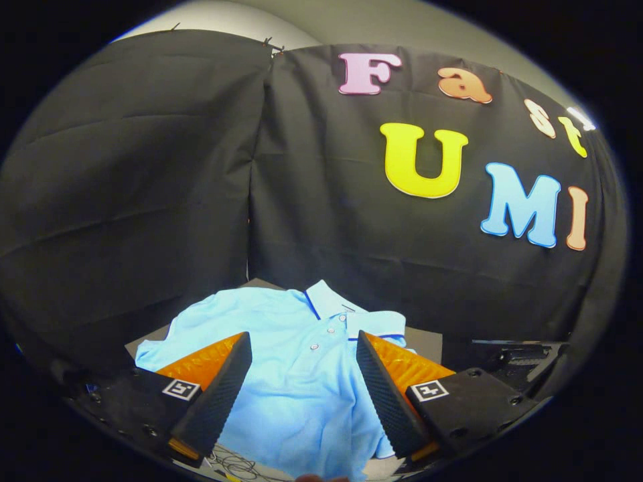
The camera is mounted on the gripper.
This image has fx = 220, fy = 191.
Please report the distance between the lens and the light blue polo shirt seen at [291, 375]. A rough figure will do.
17 centimeters
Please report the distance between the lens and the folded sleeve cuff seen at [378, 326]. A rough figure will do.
26 centimeters
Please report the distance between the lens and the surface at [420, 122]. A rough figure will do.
62 centimeters
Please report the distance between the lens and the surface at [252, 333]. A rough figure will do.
23 centimeters
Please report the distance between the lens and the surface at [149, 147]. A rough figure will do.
44 centimeters
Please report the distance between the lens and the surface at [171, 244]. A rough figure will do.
61 centimeters
